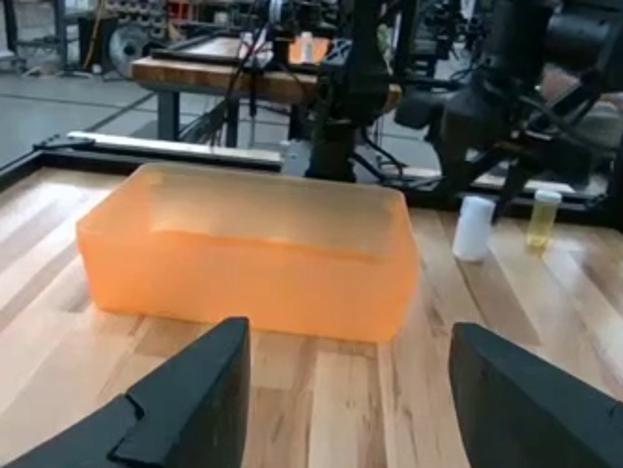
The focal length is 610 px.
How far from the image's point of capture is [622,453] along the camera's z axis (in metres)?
0.062

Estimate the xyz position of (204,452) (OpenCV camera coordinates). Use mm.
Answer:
(-13, 27, 75)

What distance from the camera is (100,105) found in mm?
4357

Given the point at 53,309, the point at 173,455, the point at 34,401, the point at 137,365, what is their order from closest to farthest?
1. the point at 173,455
2. the point at 34,401
3. the point at 137,365
4. the point at 53,309

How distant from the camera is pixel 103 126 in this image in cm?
371.8

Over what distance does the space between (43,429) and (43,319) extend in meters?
0.124

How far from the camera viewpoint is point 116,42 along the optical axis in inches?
182.60

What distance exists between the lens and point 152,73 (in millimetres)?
1742

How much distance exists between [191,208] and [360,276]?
0.241 meters

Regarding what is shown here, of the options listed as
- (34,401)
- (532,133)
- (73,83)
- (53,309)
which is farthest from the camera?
(73,83)

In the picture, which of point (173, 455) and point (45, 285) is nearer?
point (173, 455)

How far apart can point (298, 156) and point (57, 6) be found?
4.707m

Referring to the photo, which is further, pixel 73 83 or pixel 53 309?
pixel 73 83

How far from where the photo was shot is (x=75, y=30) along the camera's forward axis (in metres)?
5.080

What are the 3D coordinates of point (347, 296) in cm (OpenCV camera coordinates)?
(2.5, 4.5, 43.5)

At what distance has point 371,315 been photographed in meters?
0.442

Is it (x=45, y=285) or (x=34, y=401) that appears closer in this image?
(x=34, y=401)

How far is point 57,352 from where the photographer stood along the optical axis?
0.404 m

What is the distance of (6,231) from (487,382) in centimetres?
58.3

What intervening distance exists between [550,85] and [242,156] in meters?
0.423

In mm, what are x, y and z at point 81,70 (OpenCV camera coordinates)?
(-1975, -1402, 5184)

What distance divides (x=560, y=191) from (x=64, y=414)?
656 mm

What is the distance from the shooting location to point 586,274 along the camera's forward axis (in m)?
0.619
